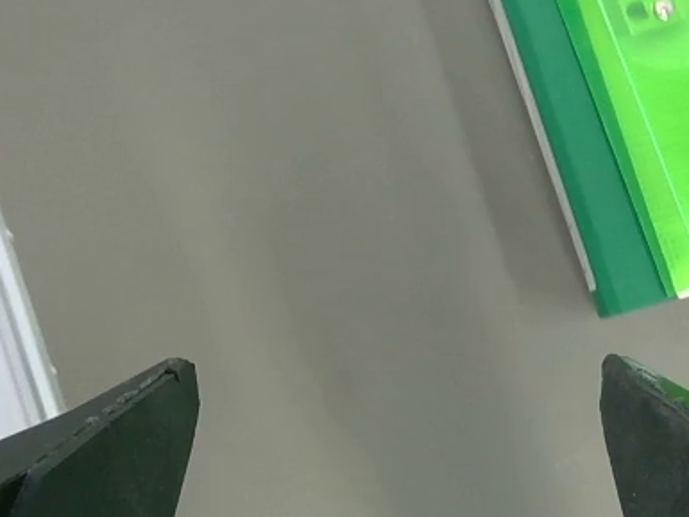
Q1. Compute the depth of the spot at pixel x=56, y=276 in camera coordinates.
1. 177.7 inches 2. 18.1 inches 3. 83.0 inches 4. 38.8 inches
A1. 2

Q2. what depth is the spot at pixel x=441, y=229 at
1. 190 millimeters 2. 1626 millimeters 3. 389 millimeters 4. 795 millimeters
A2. 3

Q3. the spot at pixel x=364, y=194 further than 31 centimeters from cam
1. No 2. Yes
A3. 2

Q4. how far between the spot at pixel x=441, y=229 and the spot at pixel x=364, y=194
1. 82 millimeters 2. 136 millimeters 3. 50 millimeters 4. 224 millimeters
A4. 3

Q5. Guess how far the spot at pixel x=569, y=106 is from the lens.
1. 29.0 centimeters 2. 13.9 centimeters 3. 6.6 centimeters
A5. 1

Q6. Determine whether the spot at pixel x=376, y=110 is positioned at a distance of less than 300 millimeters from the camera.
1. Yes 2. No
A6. 2

